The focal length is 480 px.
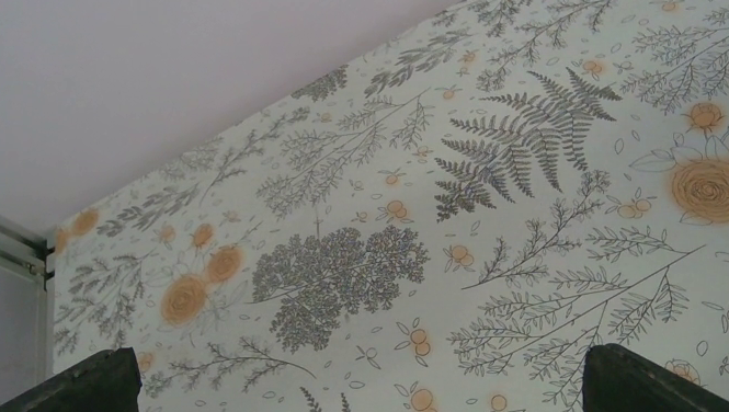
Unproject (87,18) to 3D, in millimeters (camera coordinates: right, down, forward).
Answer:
(-209, -142, 347)

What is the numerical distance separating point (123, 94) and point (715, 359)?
0.450 m

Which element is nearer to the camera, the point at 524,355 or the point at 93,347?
the point at 524,355

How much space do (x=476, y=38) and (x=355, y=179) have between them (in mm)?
164

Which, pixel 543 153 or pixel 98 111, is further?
pixel 98 111

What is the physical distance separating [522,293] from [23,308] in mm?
442

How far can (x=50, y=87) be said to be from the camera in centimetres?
37.2

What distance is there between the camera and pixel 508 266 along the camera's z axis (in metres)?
0.300

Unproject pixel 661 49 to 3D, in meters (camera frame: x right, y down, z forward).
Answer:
(0.215, -0.113, 0.346)

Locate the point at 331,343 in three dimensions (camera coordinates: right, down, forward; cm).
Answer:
(-2.2, 9.0, 31.0)

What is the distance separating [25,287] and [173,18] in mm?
296

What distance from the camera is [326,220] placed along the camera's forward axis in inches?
14.15

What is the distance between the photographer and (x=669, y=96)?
0.326 meters

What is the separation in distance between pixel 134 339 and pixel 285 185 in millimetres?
166

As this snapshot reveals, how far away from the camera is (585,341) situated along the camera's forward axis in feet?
0.874

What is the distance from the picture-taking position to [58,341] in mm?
378

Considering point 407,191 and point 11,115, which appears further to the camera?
point 11,115

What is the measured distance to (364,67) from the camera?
17.00 inches

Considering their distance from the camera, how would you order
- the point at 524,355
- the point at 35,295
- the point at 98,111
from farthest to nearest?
1. the point at 35,295
2. the point at 98,111
3. the point at 524,355

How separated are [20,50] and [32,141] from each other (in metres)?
0.086

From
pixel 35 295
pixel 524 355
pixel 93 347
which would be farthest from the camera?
pixel 35 295

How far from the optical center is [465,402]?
269 millimetres

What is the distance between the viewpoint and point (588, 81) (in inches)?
13.85
